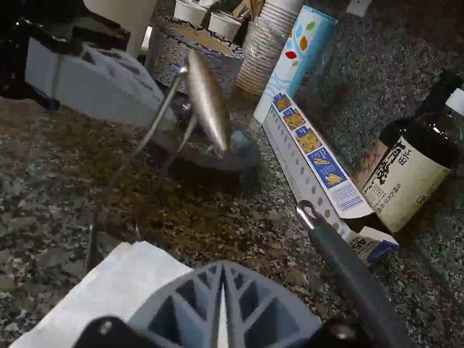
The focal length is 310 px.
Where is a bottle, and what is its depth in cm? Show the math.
Location: (410, 171)
Endpoints: (397, 139), (447, 175)
Size in the image = sqrt((447 - 397)^2 + (175 - 139)^2) = 62 px
Actual size: about 6.7 cm
Distance = focal length * actual size / size in the image = 310 * 6.7 / 62 = 33.5 cm
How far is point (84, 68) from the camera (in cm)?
14.3
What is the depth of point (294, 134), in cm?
42.8
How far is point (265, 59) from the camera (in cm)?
65.8
